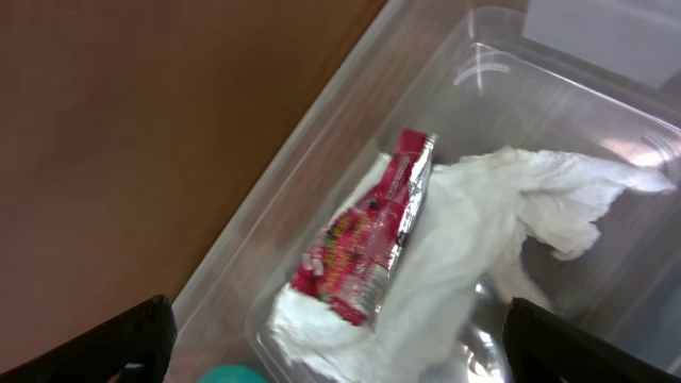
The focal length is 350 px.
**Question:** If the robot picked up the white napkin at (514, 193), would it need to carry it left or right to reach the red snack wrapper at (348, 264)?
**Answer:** left

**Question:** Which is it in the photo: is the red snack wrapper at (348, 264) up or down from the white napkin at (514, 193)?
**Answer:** down

